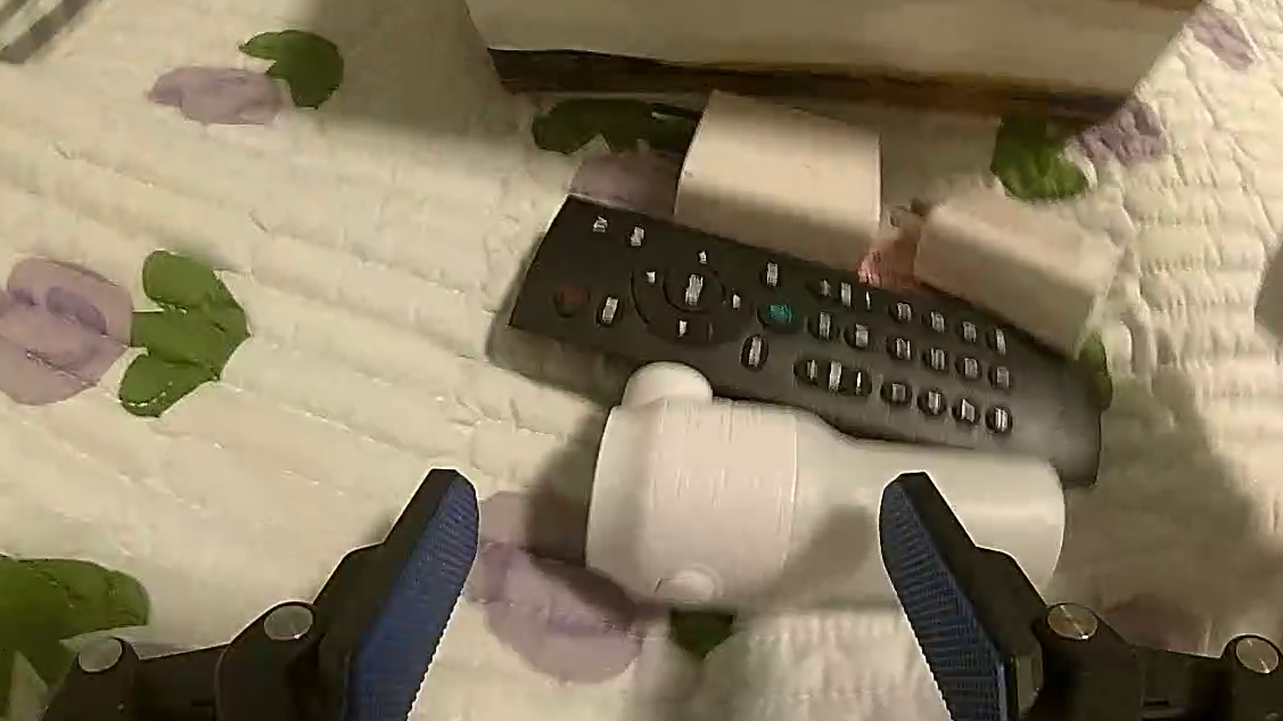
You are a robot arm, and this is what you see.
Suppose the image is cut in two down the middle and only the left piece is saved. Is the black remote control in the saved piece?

no

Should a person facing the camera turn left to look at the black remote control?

yes

